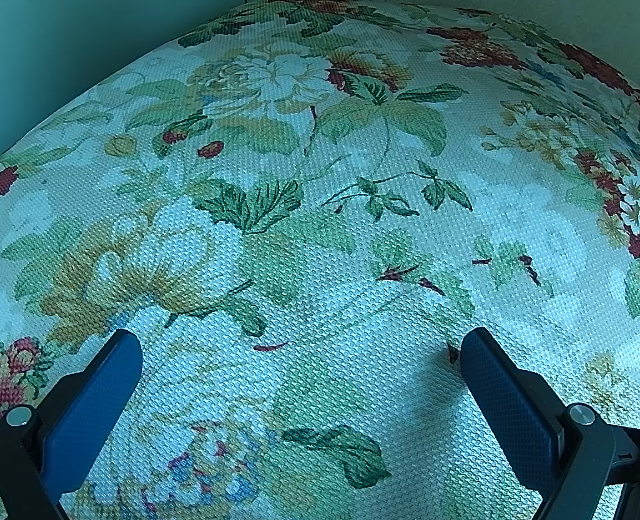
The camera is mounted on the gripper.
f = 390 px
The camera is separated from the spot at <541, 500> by 94 mm.
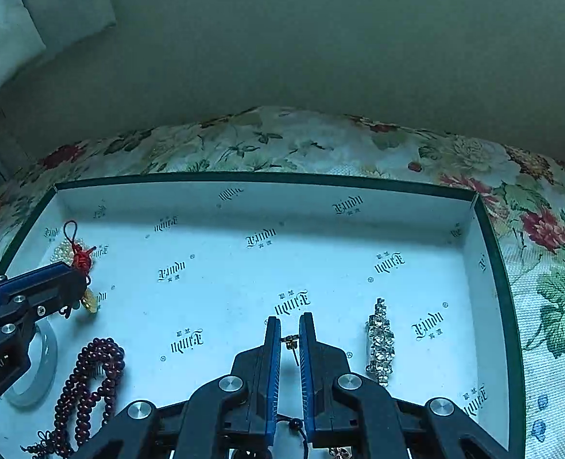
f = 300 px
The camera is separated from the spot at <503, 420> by 76 mm.
